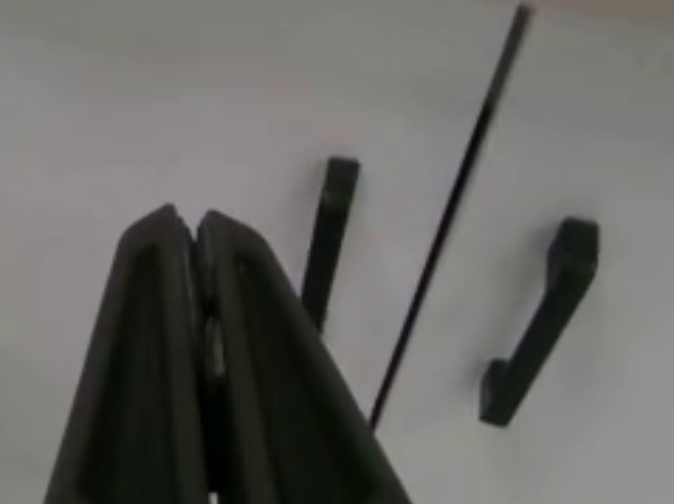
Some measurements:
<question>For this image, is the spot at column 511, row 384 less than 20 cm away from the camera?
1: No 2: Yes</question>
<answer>1</answer>
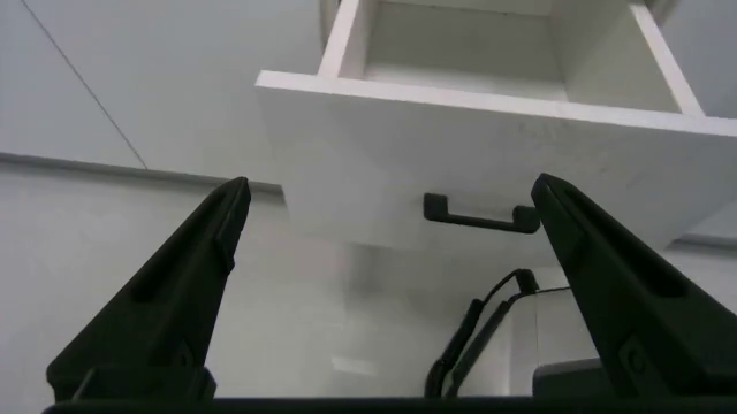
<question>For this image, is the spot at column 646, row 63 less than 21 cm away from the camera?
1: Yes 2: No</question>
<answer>2</answer>
